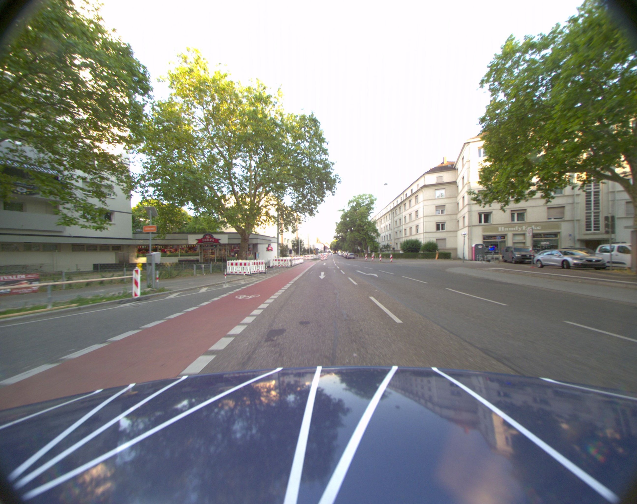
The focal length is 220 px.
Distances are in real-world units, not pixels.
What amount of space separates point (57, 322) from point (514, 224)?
40241mm

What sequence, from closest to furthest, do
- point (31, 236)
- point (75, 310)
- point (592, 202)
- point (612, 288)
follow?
point (75, 310) → point (612, 288) → point (31, 236) → point (592, 202)

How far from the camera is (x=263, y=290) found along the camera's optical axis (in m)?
10.6

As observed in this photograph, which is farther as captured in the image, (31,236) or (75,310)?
(31,236)

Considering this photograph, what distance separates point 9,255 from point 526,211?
173ft

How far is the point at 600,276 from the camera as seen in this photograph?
473 inches

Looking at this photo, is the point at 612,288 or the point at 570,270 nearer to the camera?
the point at 612,288

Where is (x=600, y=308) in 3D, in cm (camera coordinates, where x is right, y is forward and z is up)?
(838, 667, -162)

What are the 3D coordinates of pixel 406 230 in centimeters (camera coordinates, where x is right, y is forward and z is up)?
(2040, 5268, 552)

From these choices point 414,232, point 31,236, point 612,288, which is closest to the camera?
point 612,288

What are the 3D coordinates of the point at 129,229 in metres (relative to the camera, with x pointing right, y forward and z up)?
(-21.64, 25.45, 2.81)

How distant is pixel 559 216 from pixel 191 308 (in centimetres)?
3979

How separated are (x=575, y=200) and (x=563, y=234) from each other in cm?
416

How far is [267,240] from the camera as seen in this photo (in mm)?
29422

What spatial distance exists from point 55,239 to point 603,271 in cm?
4094

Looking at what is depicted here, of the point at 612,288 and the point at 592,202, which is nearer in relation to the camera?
the point at 612,288

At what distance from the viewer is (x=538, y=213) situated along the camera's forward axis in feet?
92.3

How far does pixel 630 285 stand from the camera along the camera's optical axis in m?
9.56

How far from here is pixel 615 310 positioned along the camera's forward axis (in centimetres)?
649

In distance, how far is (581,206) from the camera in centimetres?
2658

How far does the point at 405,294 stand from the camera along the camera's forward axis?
8.50m

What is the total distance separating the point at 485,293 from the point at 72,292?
18444mm

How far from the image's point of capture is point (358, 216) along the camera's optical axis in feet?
179
